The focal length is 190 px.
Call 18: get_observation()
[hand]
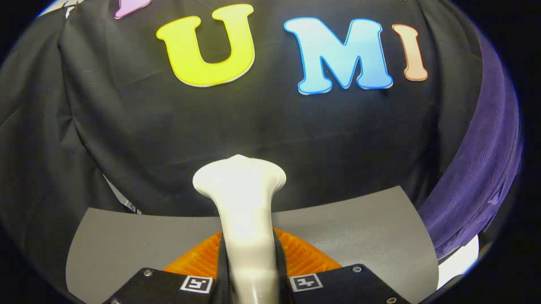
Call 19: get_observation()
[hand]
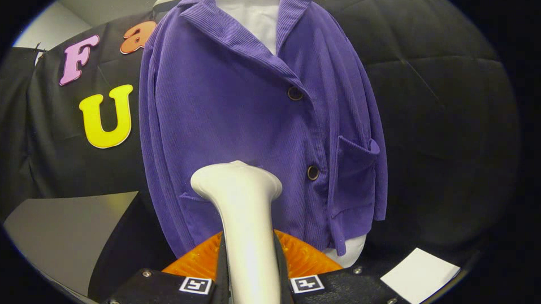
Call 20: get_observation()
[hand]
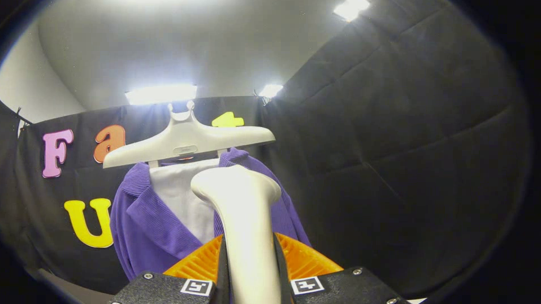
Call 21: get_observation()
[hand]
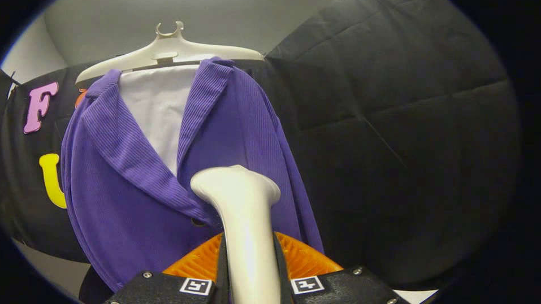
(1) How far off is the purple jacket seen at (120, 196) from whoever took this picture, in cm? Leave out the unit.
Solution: 17
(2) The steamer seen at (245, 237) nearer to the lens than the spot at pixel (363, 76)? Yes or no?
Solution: Yes
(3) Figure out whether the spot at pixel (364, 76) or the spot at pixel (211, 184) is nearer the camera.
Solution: spot at pixel (211, 184)
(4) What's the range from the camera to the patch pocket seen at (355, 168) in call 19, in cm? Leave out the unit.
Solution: 26
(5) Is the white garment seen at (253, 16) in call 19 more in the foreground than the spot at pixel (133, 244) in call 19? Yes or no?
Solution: No
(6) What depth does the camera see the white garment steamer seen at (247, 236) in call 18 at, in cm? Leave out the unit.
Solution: 11
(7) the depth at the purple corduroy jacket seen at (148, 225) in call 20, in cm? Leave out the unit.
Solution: 22
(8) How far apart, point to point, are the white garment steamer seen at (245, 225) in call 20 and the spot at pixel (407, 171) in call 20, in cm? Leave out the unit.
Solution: 55
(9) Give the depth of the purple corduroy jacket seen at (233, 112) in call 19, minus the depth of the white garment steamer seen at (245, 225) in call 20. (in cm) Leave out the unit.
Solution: 11
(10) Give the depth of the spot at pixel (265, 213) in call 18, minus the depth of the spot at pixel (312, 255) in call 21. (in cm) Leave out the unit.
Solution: 4
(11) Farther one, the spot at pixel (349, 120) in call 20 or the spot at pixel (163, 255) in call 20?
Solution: spot at pixel (349, 120) in call 20
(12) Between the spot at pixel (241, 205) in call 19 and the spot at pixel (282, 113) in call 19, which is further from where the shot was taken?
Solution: spot at pixel (282, 113) in call 19
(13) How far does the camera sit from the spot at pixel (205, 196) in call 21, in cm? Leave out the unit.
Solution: 16
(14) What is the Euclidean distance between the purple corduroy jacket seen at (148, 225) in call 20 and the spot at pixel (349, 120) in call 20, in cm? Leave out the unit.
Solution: 72
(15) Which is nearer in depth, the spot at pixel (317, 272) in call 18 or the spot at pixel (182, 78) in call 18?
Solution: spot at pixel (317, 272) in call 18
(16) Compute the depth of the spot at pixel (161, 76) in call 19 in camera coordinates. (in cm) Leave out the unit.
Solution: 20
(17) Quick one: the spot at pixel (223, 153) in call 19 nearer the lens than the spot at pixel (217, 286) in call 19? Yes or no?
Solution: No
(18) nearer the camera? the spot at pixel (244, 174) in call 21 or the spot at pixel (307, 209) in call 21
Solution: spot at pixel (244, 174) in call 21
